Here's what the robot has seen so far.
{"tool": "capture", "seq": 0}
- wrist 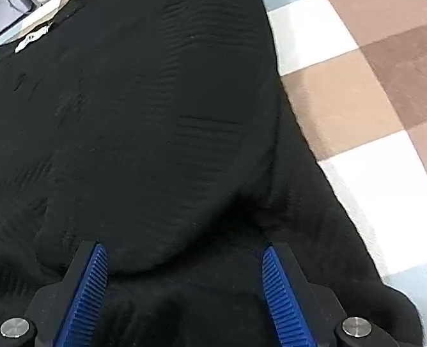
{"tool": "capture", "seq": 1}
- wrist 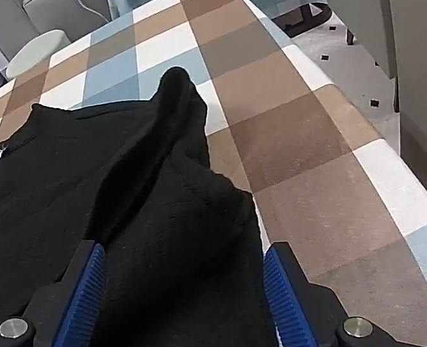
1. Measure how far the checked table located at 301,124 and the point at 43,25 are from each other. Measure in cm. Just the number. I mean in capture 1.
172.6
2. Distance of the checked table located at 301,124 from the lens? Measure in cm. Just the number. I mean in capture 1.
28.7
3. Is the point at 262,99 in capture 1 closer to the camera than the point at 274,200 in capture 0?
no
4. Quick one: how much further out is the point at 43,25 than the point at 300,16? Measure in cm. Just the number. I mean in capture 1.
39.7
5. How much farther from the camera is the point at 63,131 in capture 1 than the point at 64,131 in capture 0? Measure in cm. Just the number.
8.0
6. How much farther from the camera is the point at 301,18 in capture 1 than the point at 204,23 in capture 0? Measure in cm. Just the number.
94.4
